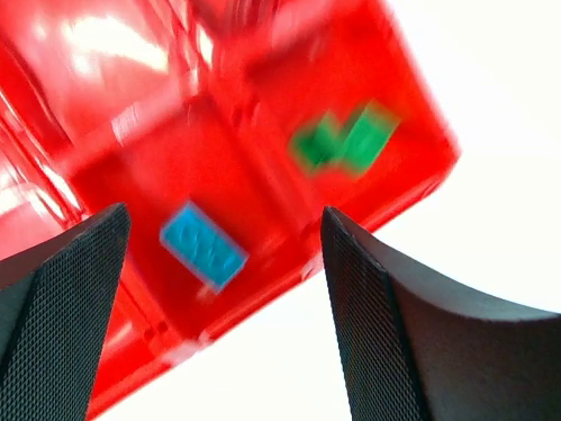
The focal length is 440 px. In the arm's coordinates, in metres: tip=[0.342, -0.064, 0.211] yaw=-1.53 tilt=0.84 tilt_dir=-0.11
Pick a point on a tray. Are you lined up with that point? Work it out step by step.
Tray: pixel (17, 21)
Going straight down, the gripper lands at: (193, 166)
Gap right in the image ~ -0.131 m
Gap up in the image ~ 0.108 m
Image right, in the arm's axes = (cos(yaw), sin(yaw)) = (cos(-1.53), sin(-1.53)) = (0.041, -0.999)
Image up, in the arm's axes = (-sin(yaw), cos(yaw)) = (0.999, 0.041)
Move = gap right * image right + gap up * image up = -0.131 * (0.041, -0.999) + 0.108 * (0.999, 0.041) = (0.103, 0.135) m
New position = tip + move = (0.342, -0.064) + (0.103, 0.135) = (0.445, 0.071) m
Length of the move = sqrt(0.103**2 + 0.135**2) = 0.170 m
Lined up (within 0.02 m)? 0.170 >= 0.02, so no
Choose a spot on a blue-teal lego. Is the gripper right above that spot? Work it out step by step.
Blue-teal lego: pixel (204, 245)
Going straight down, the gripper lands at: (193, 166)
Gap right in the image ~ 0.008 m
Gap up in the image ~ -0.059 m
Image right, in the arm's axes = (cos(yaw), sin(yaw)) = (cos(-1.53), sin(-1.53)) = (0.041, -0.999)
Image up, in the arm's axes = (-sin(yaw), cos(yaw)) = (0.999, 0.041)
Move = gap right * image right + gap up * image up = 0.008 * (0.041, -0.999) + (-0.059) * (0.999, 0.041) = (-0.059, -0.010) m
New position = tip + move = (0.342, -0.064) + (-0.059, -0.010) = (0.283, -0.074) m
Length of the move = sqrt((-0.059)**2 + (-0.010)**2) = 0.060 m
Lined up (within 0.02 m)? 0.060 >= 0.02, so no
